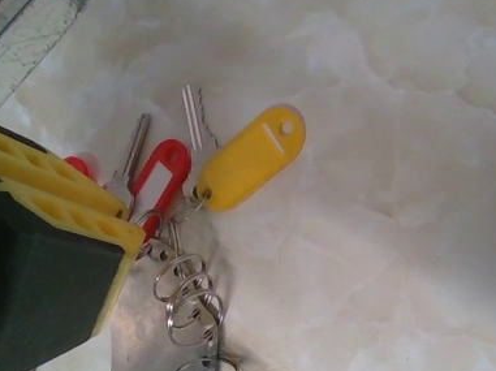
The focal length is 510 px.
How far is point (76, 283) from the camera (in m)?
0.14
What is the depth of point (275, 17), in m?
0.20
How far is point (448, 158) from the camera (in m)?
0.16
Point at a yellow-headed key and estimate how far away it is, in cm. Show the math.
Pixel: (270, 142)
Edges: (208, 197), (301, 115)
Size in pixels = √((301 − 208)² + (197 − 115)²) = 124 px
Real size ≈ 4.7 cm
Distance = focal length × real size / size in pixels = 510 × 4.7 / 124 = 19.3 cm
